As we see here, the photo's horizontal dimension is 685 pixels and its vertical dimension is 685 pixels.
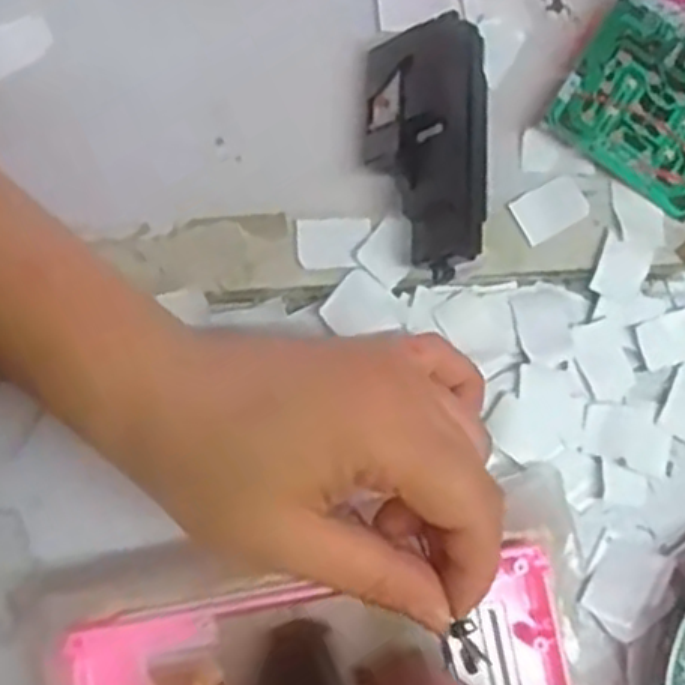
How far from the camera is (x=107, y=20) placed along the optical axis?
382 millimetres

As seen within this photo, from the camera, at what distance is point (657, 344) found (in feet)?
1.249

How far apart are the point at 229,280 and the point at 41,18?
0.137 metres

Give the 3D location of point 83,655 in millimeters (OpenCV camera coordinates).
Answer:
(-86, 103, 318)

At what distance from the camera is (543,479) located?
14.02 inches

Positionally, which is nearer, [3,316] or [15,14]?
[3,316]

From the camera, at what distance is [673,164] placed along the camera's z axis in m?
0.382

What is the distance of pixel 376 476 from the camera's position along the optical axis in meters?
0.271

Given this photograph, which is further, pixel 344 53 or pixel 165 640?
pixel 344 53

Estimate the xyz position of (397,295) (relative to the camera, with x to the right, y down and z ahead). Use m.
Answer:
(0.021, -0.019, 0.369)

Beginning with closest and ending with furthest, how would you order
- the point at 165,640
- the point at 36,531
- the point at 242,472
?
the point at 242,472, the point at 165,640, the point at 36,531

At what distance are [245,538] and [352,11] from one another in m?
0.228

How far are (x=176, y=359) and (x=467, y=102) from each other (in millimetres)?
149

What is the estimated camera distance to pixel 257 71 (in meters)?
0.383

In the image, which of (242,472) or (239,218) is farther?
(239,218)

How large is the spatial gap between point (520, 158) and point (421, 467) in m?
0.163

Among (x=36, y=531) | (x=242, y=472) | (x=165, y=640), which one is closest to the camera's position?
(x=242, y=472)

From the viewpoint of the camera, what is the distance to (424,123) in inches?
13.84

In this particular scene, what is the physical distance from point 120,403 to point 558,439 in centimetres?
17.7

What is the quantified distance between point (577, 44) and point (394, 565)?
23.4cm

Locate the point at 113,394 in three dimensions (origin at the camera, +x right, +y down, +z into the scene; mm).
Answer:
(-70, 16, 286)

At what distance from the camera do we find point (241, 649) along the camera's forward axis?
0.326 meters

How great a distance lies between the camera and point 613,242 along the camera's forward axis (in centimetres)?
37.7
